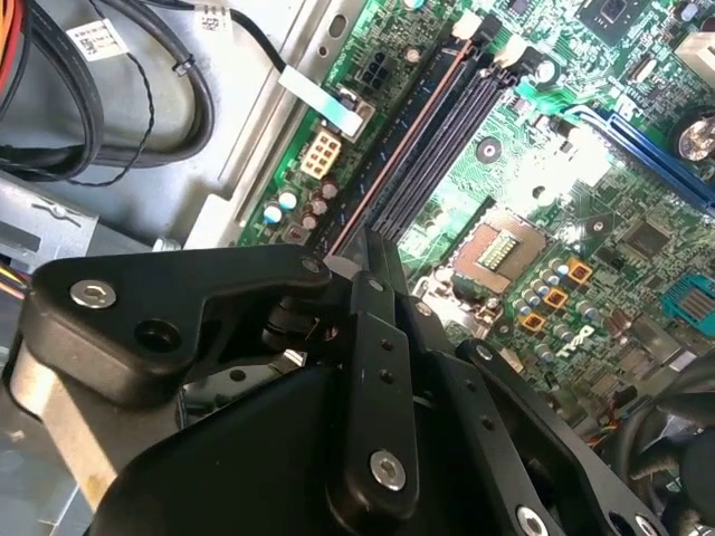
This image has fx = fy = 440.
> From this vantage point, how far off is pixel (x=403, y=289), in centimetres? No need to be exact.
Pixel (x=403, y=289) has a depth from the camera of 13 centimetres.
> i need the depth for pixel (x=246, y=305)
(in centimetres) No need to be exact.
In this image, the depth of pixel (x=246, y=305) is roughly 9 centimetres.
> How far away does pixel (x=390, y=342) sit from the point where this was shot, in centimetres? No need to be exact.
In camera coordinates, pixel (x=390, y=342) has a depth of 9 centimetres.
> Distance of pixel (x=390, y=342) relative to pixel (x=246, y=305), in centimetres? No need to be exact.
The Euclidean distance from pixel (x=246, y=305) to pixel (x=390, y=342) measures 3 centimetres.
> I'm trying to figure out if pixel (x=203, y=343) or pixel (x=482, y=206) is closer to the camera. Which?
From the camera's viewpoint, the closer of pixel (x=203, y=343) and pixel (x=482, y=206) is pixel (x=203, y=343).
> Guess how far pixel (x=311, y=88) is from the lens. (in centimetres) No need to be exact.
From the lens, pixel (x=311, y=88) is about 17 centimetres away.
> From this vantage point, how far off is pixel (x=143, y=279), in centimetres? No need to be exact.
Along the camera's viewing axis, pixel (x=143, y=279) is 8 centimetres out.
